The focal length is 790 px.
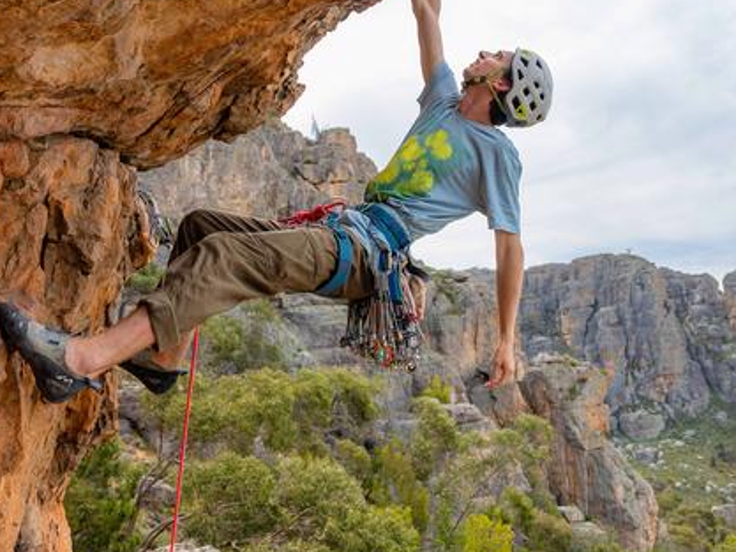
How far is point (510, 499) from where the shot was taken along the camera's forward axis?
106 ft

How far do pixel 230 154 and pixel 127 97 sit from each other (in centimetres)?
4743

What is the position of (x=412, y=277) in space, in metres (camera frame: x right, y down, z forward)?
(0.27, 0.01, 4.65)

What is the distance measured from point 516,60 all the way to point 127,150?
2.20 meters

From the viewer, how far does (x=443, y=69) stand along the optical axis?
4914 mm

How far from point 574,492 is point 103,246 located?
4395cm

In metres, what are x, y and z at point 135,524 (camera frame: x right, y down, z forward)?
(-4.74, 5.11, 16.49)

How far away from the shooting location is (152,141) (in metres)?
4.31

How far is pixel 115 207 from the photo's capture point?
425cm

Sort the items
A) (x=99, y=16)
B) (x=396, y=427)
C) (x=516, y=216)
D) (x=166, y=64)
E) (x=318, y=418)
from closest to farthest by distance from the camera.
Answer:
(x=99, y=16) → (x=166, y=64) → (x=516, y=216) → (x=318, y=418) → (x=396, y=427)

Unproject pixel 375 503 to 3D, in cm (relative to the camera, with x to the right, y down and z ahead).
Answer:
(24, 726, 2496)

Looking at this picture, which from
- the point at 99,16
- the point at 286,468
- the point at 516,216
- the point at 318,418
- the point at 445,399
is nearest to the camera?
the point at 99,16

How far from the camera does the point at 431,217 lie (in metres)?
4.55

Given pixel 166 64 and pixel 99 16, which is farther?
pixel 166 64

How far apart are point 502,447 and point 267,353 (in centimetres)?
1086

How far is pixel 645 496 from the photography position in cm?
4405

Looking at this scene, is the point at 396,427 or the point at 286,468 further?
the point at 396,427

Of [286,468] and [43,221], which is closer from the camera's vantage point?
[43,221]

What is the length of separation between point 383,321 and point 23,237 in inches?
72.2

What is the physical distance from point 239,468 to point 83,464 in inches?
117

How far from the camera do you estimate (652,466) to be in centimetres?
7015

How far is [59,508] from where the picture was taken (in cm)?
499

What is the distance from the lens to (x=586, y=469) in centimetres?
4407
